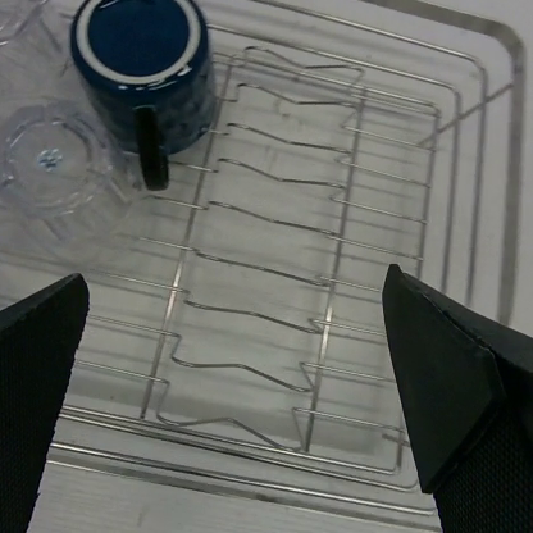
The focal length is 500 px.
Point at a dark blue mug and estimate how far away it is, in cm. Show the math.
Location: (141, 49)
Edges: (94, 106), (209, 49)
Size in pixels = √((209 - 94)² + (106 - 49)²) = 128 px
Physical size ≈ 7.8 cm
Distance = focal length × physical size / size in pixels = 500 × 7.8 / 128 = 30.5 cm
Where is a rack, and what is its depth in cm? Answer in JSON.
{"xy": [235, 373], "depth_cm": 35.2}
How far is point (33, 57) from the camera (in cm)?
30.4
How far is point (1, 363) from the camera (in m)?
0.105
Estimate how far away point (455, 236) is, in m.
0.400
